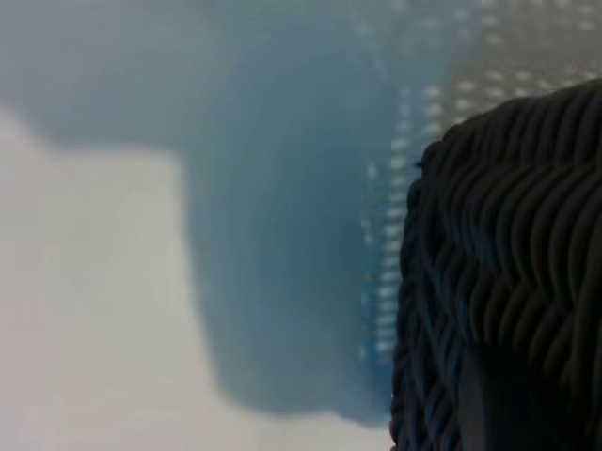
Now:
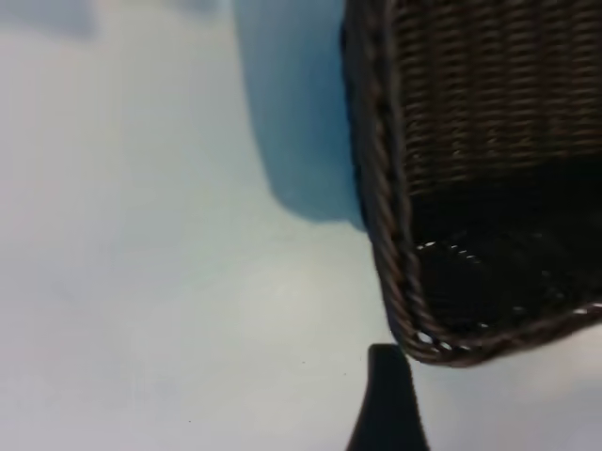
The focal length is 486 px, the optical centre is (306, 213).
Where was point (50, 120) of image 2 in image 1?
out of view
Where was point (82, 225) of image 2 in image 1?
out of view
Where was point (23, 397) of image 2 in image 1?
out of view
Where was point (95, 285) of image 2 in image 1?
out of view
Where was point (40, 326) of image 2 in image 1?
out of view
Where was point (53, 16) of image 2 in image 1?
out of view
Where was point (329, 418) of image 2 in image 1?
out of view
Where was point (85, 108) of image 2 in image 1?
out of view
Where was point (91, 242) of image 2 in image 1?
out of view
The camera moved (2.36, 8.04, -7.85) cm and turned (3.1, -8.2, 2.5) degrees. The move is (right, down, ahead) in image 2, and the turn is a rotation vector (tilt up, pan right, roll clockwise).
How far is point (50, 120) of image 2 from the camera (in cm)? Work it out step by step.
Match in image 1: out of view, so can't triangulate
Depth by eye ≈ 17.4 cm
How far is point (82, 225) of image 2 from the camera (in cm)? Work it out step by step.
Match in image 1: out of view, so can't triangulate
Depth by eye ≈ 18.6 cm
